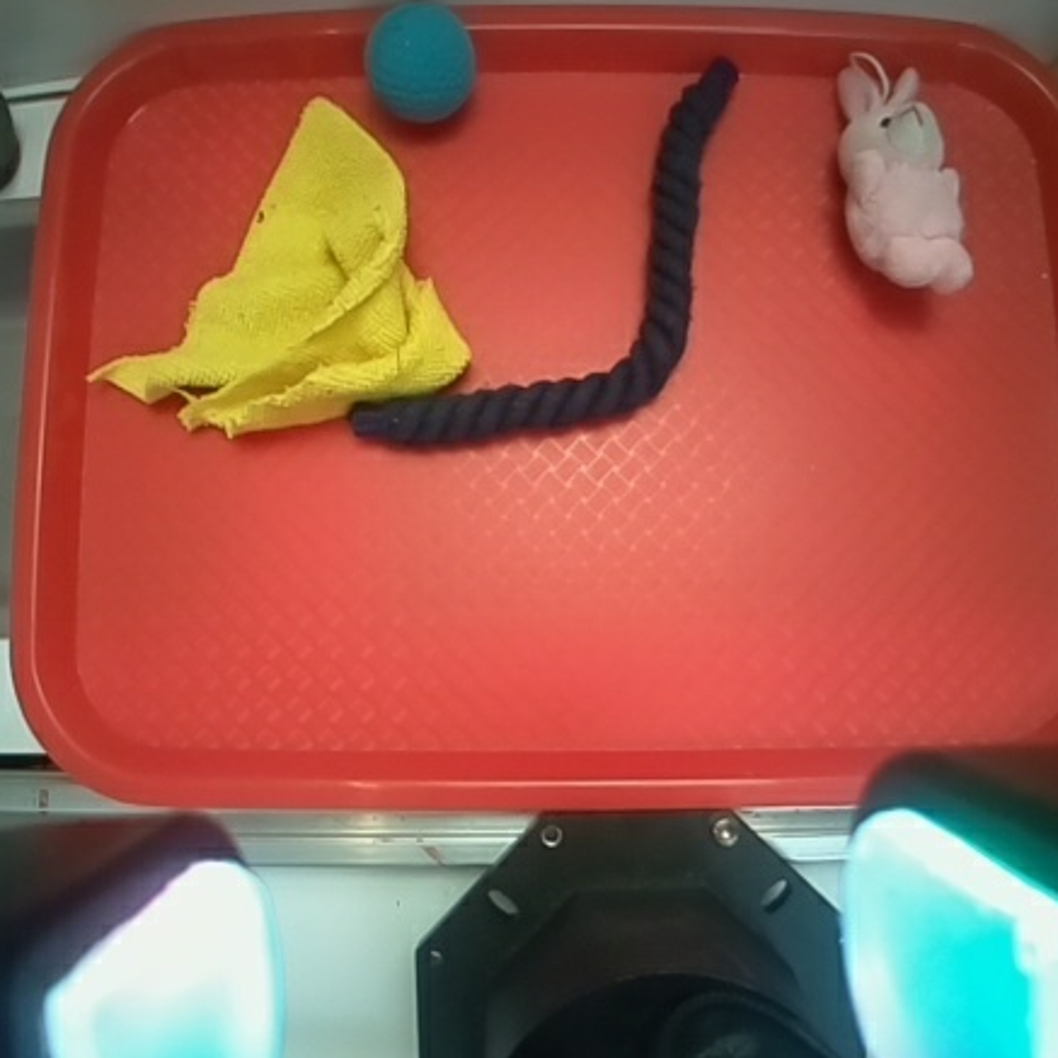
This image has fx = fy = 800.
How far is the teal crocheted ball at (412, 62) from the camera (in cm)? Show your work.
True size ≈ 4.0 cm
Edges: (366, 62), (475, 62)
Size in pixels = 475 - 366 = 109 px
Depth = focal length × true size / size in pixels = 800 × 4.0 / 109 = 29.4 cm
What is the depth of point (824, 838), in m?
0.289
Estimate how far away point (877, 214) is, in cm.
27.8
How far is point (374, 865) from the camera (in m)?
0.288
